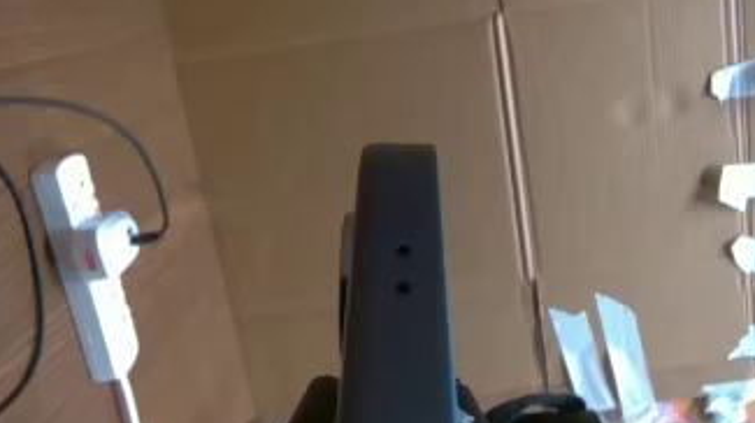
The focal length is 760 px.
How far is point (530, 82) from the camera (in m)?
1.000
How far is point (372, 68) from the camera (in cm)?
100.5
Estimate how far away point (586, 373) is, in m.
1.103
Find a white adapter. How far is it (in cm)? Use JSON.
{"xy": [91, 235], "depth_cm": 63.8}
